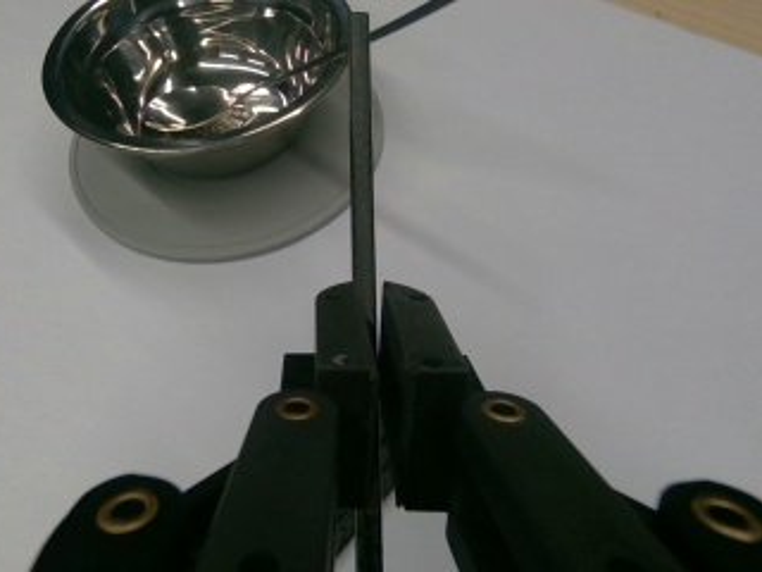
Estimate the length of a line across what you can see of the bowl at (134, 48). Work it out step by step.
Actual span ≈ 12.1 cm
Edges: (44, 88), (332, 88)
Span in the image = 332 − 44 = 288 px
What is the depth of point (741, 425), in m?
0.179
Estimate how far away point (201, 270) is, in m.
0.227
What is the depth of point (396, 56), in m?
0.295
